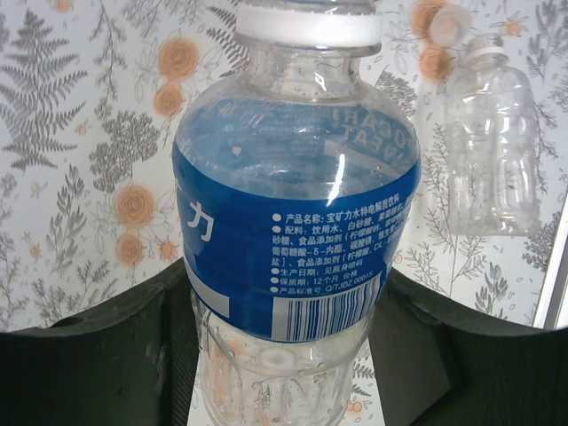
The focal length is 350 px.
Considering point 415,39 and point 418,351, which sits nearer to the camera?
point 418,351

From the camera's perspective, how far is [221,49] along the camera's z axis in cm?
32.7

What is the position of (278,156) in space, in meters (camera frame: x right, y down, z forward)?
(0.000, -0.011, 0.067)

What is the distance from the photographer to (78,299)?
1.105 feet

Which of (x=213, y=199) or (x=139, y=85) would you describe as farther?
(x=139, y=85)

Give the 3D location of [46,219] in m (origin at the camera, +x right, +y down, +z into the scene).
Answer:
(-0.231, 0.006, 0.340)

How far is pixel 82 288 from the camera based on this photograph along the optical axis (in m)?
0.337

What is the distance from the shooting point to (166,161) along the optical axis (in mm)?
330

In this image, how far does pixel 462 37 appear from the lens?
1.013ft

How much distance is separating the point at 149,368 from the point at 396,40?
0.331m

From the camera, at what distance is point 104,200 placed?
33.5 cm

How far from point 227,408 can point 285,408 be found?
0.026 metres

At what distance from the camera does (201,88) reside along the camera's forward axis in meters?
0.328

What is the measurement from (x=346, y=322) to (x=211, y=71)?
0.303m

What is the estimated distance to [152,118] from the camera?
0.332m

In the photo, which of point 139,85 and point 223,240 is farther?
point 139,85

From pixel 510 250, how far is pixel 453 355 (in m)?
0.300

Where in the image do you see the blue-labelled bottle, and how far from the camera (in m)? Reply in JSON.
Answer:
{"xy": [298, 230], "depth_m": 0.066}
